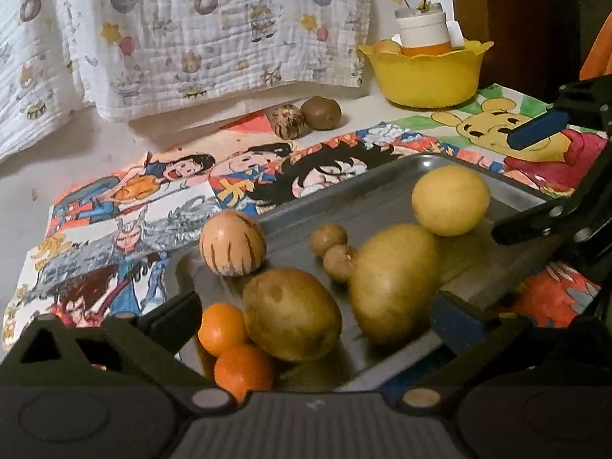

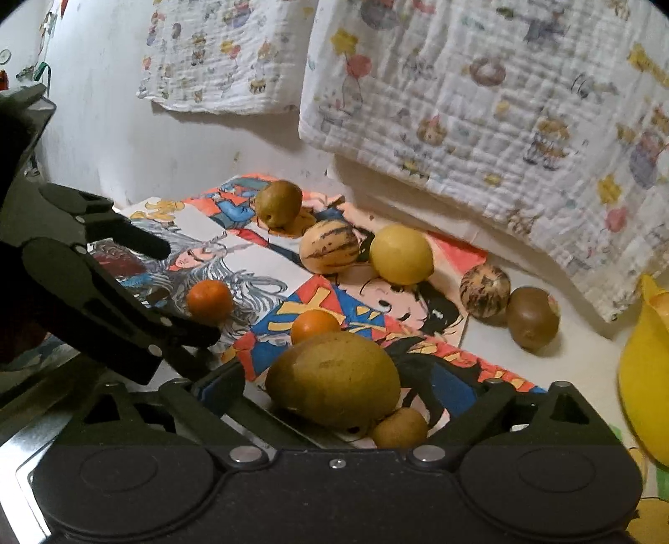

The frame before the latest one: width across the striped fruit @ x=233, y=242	5.2 cm
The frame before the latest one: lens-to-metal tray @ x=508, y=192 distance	29.5 cm
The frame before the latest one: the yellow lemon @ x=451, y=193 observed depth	24.7 cm
